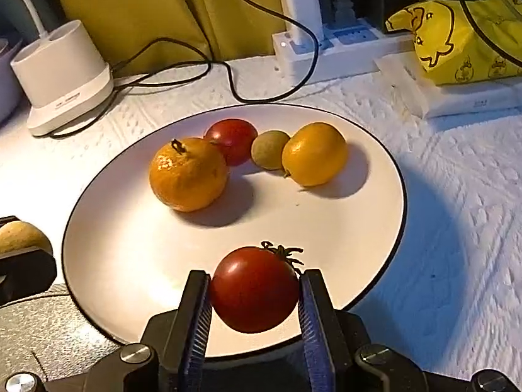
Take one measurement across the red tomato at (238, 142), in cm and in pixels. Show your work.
Real span ≈ 2.9 cm
Endpoints: (220, 121), (250, 156)
Span in the image = √((250 − 220)² + (156 − 121)²) = 46 px
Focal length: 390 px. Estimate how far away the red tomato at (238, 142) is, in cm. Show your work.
Depth = focal length × real span / span in the image = 390 × 2.9 / 46 = 24.6 cm
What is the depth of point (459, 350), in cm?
13.8
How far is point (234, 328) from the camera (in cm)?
11.5
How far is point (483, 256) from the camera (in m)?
0.17
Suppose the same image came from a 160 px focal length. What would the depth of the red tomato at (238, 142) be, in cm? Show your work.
Depth = focal length × real span / span in the image = 160 × 2.9 / 46 = 10.1 cm
